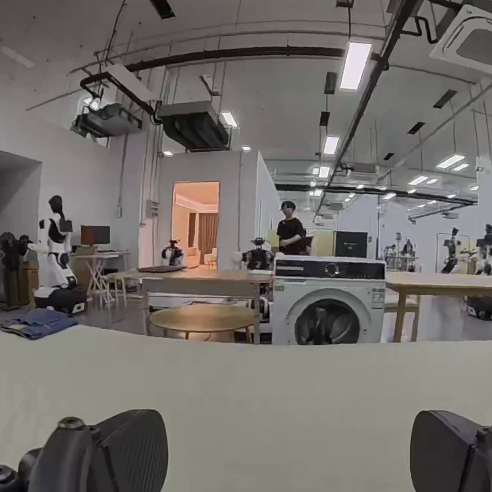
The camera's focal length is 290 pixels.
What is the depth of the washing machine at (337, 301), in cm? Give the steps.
Physical span: about 58.3 cm
Opposite edges: (273, 298), (384, 304)
Apparent span = sqrt((384 - 273)^2 + (304 - 298)^2) = 111 px
Depth = focal length * physical span / apparent span = 290 * 58.3 / 111 = 152.3 cm
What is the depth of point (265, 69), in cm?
580.1
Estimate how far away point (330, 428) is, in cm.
50.1
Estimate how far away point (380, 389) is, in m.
0.659
